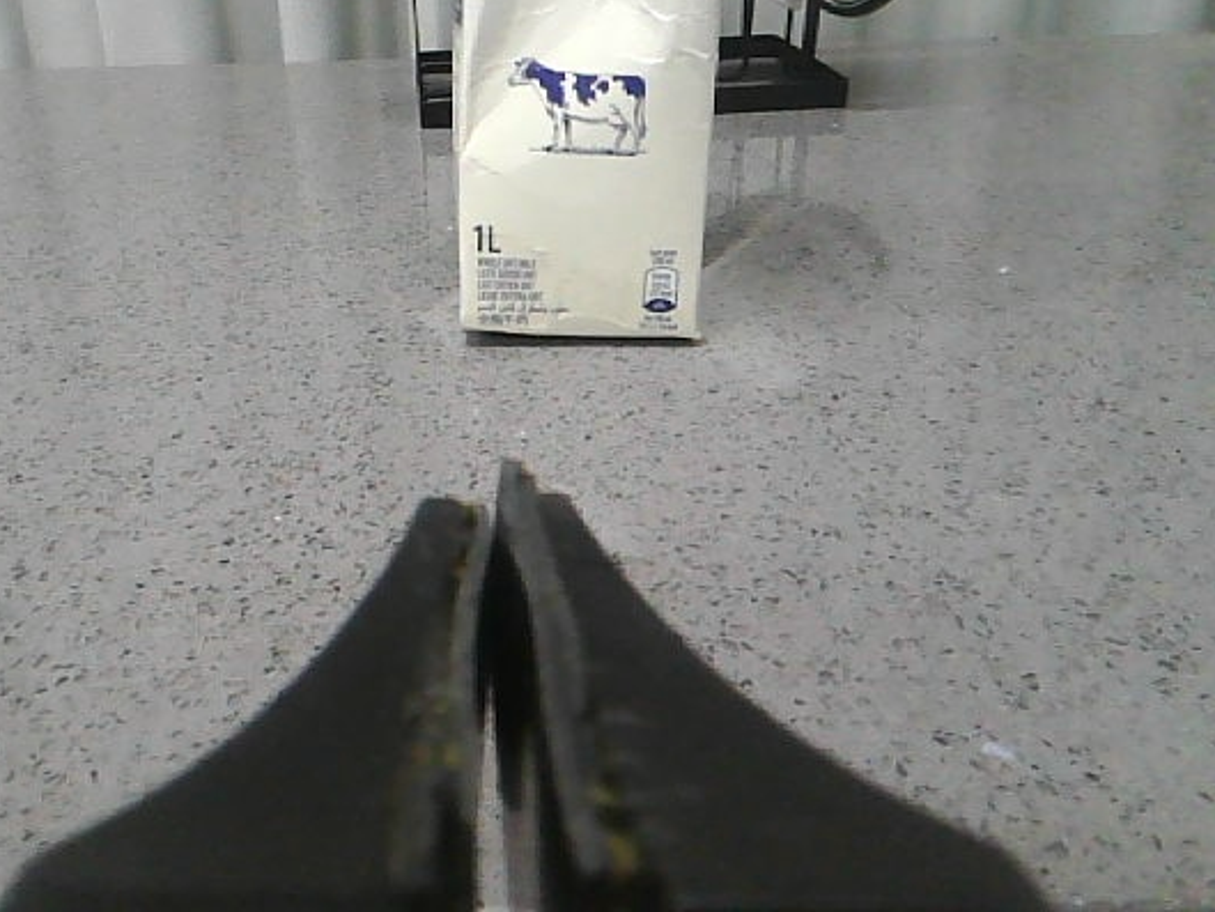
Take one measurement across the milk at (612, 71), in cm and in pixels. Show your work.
True size ≈ 7.1 cm
Edges: (454, 66), (712, 75)
Size in pixels = √((712 − 454)² + (75 − 66)²) = 258 px
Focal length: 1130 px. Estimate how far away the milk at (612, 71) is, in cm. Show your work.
Distance = focal length × true size / size in pixels = 1130 × 7.1 / 258 = 31.1 cm
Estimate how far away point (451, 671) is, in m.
0.078
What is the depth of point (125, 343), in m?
0.364
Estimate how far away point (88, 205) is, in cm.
49.1
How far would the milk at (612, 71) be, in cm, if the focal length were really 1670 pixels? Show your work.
Distance = focal length × true size / size in pixels = 1670 × 7.1 / 258 = 46.0 cm
